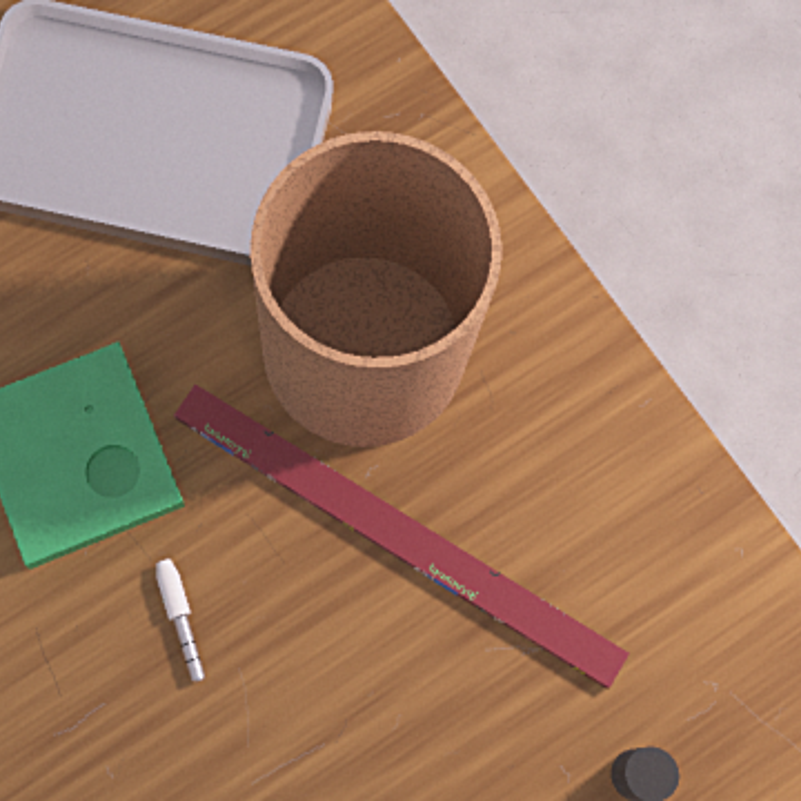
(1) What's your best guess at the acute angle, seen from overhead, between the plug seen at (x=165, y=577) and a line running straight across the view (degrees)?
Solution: 71
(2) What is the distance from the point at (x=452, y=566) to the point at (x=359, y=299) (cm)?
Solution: 13.5
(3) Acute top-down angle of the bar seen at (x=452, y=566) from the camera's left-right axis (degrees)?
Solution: 32
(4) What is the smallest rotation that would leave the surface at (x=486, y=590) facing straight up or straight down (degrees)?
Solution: 1
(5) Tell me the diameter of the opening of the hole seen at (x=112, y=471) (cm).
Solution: 2.5
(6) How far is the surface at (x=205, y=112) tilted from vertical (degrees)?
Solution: 90
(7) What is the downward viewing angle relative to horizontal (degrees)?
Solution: 75
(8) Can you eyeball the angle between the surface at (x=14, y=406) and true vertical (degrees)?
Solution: 90
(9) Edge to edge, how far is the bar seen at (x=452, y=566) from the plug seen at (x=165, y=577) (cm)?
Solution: 5.7
